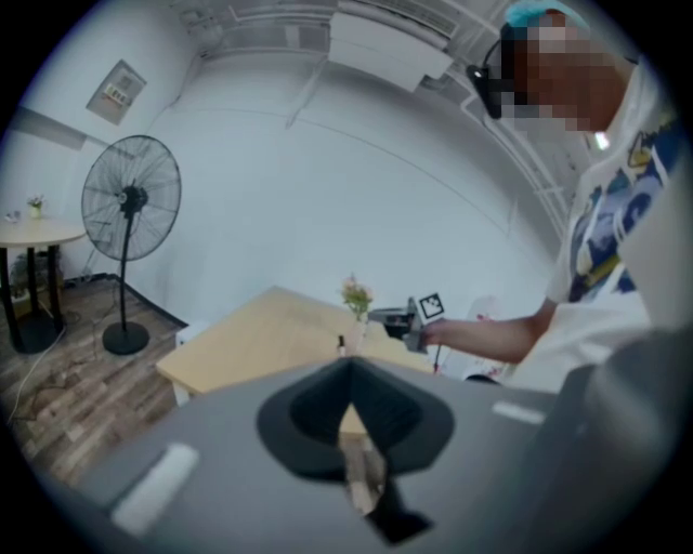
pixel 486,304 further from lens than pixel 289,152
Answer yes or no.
yes
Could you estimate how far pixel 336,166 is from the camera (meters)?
approximately 1.149 m
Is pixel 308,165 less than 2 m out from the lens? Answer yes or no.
yes
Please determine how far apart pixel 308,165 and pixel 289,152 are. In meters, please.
approximately 0.203 m
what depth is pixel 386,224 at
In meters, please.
approximately 1.248 m
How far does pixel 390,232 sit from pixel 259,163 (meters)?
approximately 1.206 m
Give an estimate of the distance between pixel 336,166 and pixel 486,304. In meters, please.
approximately 1.898 m
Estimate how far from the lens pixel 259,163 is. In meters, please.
approximately 1.070 m
